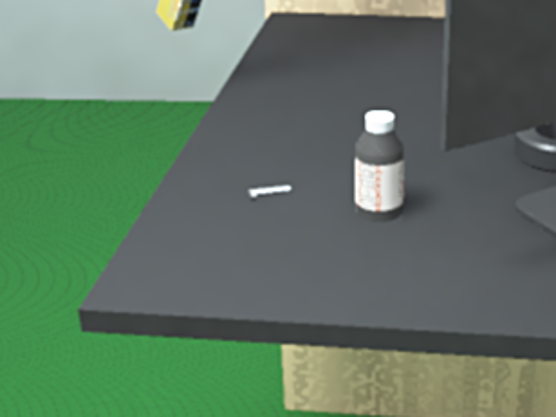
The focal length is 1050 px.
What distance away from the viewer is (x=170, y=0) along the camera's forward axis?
4.796ft

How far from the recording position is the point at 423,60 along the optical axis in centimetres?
167.0

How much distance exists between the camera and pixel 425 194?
4.108 feet

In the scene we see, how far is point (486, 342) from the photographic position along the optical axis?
0.99 meters

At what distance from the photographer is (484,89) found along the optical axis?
3.300 feet

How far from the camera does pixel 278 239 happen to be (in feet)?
3.83

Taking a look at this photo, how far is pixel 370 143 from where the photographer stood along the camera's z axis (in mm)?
1160

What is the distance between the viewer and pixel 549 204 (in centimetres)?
119.3

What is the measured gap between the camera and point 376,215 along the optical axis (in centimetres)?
119.1
